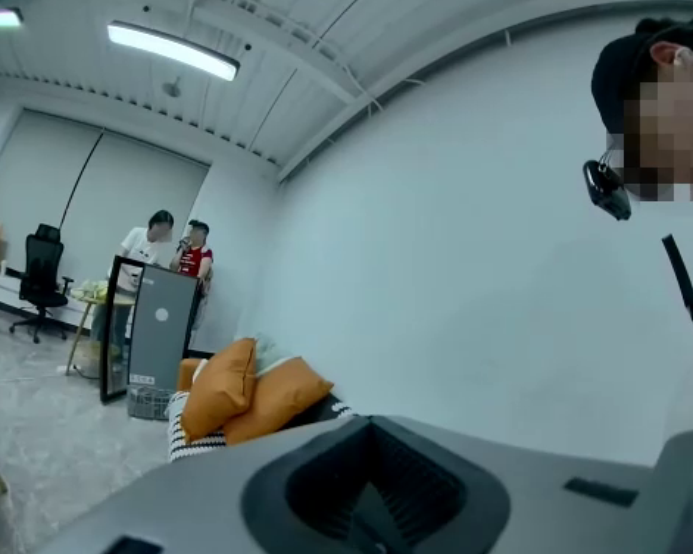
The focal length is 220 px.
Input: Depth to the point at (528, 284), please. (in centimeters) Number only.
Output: 48.3
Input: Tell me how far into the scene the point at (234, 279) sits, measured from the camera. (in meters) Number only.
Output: 2.553
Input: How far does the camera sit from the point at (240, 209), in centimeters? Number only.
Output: 266.4
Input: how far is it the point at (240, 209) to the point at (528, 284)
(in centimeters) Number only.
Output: 296.4
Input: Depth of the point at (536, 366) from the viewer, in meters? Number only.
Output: 0.395
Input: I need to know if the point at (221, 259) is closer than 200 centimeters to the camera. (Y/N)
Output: N.
